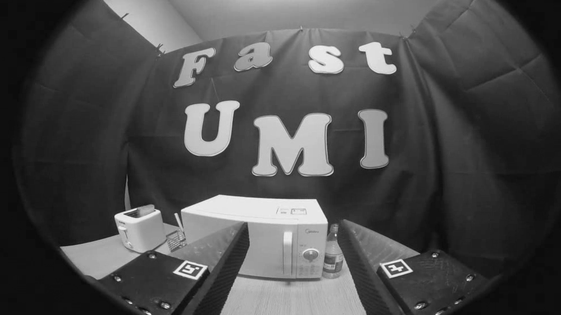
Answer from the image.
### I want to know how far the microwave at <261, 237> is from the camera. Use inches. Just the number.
16.7

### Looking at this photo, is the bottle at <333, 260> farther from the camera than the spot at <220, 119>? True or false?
False

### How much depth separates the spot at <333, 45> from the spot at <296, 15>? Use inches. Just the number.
24.0

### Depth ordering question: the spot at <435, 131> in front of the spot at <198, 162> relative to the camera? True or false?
True

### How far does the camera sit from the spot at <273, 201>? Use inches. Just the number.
24.7

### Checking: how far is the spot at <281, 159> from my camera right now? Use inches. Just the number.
31.4

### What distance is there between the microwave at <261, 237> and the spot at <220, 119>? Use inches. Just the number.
26.5

